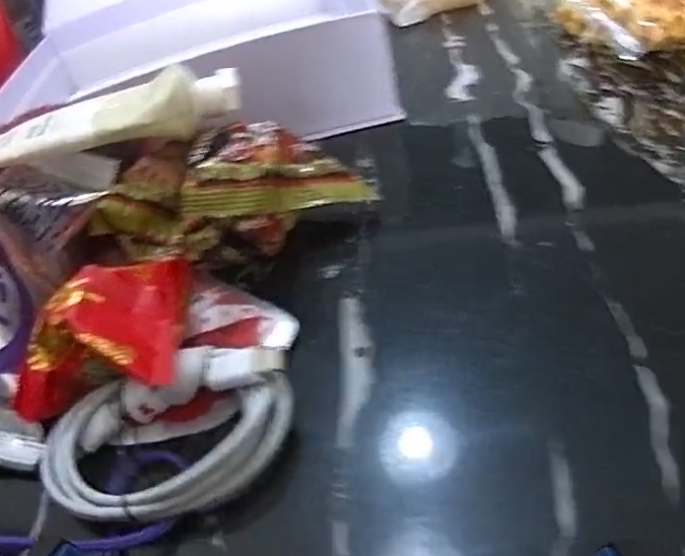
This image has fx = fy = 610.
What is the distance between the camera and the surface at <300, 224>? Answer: Approximately 23.9 cm.
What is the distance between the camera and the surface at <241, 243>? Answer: Approximately 20.4 cm.
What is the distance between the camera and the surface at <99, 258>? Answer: Approximately 20.2 cm.
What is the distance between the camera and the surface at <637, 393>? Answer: Approximately 15.3 cm.
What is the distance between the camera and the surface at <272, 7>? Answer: Approximately 44.5 cm.
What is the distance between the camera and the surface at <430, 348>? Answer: Approximately 17.9 cm.
